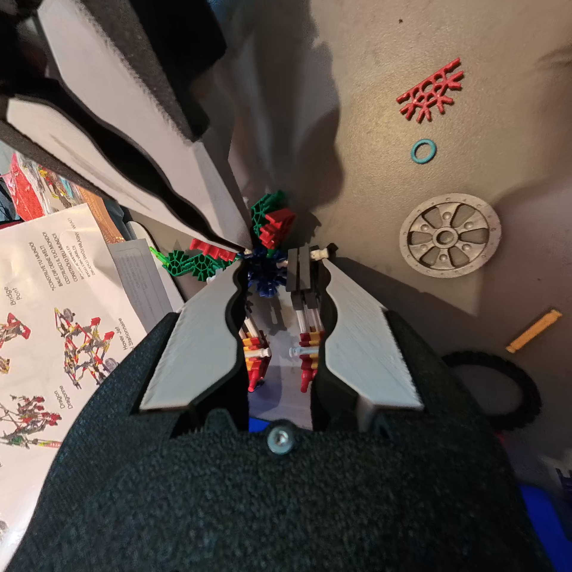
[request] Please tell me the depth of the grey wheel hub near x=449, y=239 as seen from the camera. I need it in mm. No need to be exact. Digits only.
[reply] 114
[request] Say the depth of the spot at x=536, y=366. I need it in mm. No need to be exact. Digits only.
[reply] 112
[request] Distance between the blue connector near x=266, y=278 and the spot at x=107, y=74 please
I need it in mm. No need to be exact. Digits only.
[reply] 110
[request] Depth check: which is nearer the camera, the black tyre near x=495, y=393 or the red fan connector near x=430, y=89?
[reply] red fan connector
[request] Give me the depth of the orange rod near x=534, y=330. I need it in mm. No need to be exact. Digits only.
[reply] 107
